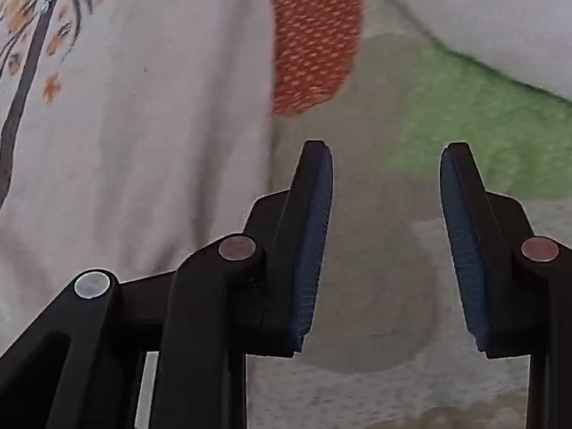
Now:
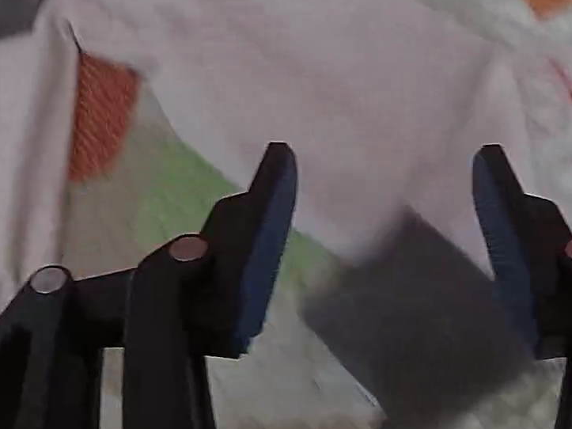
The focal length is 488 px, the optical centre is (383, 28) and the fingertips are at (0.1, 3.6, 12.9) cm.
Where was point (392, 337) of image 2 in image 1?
out of view
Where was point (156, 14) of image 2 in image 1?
out of view
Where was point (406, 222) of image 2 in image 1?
out of view
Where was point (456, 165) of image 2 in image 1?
out of view
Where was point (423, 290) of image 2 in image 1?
out of view
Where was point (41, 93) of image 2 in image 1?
[228, 14]
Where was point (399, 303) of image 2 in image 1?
out of view
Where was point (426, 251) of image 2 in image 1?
out of view
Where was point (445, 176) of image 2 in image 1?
out of view
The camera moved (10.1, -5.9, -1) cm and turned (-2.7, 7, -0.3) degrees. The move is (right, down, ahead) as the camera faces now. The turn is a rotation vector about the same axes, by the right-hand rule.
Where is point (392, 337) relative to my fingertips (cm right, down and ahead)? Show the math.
Same point in image 1: out of view, so can't triangulate
Estimated depth: about 16.1 cm
Right of the camera: about 0.4 cm
Down from the camera: about 11.9 cm
From the fingertips = (right, down, depth) - fingertips = (0.4, 11.9, 16.1) - (0.1, 3.6, 12.9) = (0.3, 8.3, 3.2) cm
Is that point where the fingertips would close? no
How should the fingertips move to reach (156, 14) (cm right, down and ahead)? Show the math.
Same point in image 1: out of view, so can't triangulate
Estimated depth: about 28.4 cm
Right of the camera: about -14.3 cm
Down from the camera: about -0.9 cm
From the fingertips = (right, down, depth) - fingertips = (-14.3, -0.9, 28.4) - (0.1, 3.6, 12.9) = (-14.4, -4.5, 15.5) cm
Is that point where the fingertips would close? no
